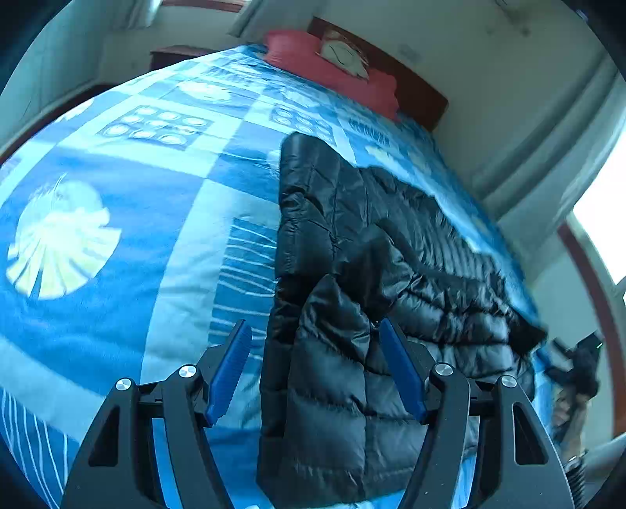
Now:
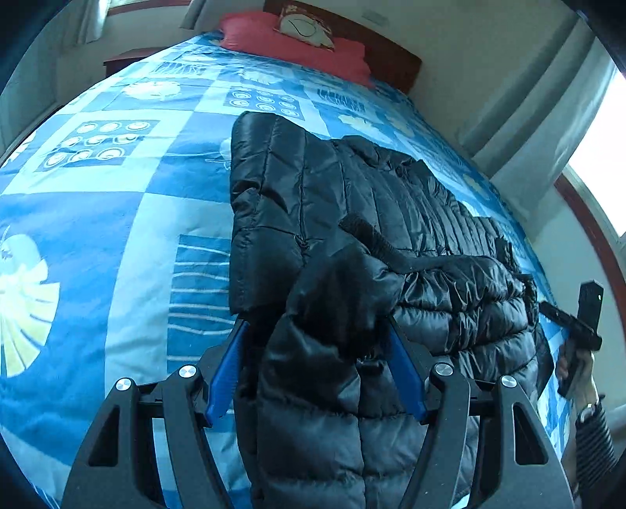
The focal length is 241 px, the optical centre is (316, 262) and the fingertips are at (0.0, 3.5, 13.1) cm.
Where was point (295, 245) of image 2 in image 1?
[328, 239]
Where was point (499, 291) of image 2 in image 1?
[484, 305]
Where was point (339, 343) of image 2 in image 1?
[362, 302]
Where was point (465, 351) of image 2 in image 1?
[450, 345]
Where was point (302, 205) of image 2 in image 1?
[334, 212]
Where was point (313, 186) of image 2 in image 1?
[344, 200]
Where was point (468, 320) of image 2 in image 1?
[455, 320]
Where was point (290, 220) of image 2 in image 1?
[325, 221]
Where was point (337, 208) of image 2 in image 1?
[360, 219]
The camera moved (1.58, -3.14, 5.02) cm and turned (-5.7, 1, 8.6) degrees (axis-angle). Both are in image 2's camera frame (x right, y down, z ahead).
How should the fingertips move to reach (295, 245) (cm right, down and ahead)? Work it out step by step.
Match in image 1: (328, 239)
Lens distortion: small
Without the rotation = (328, 239) rotated by (5.7, -1, -8.6) degrees = (319, 213)
Disparity in y = 213 - 245 = -32 px
Pixels from centre = 213 - 262 = -49 px
Depth = (focal length * move down - pixels from centre * move ahead) / disparity = (241 * (-3.14) - (-49) * 5.02) / (-32) = (-756.74 - (-245.98)) / (-32) = -510.76 / (-32) = 16.0 cm
Right of the camera = (x - centre x) * depth / focal length = (295 - 316) * 16.0 / 241 = -1.4 cm
Down from the camera = (y - centre y) * depth / focal length = (245 - 262) * 16.0 / 241 = -1.1 cm
Offset = (right, down, depth) - fingertips = (-1.4, -1.1, 16.0) - (0.0, 3.5, 13.1) = (-1.4, -4.6, 2.9) cm
Would closing now pinch that exact spot? no
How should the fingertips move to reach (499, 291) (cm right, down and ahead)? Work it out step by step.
Match in image 1: (484, 305)
Lens distortion: too large to triangulate
Estimated depth: about 18.4 cm
Right of the camera: about 17.9 cm
Down from the camera: about 2.9 cm
Offset = (right, down, depth) - fingertips = (17.9, 2.9, 18.4) - (0.0, 3.5, 13.1) = (17.9, -0.6, 5.3) cm
Would closing now pinch that exact spot? no
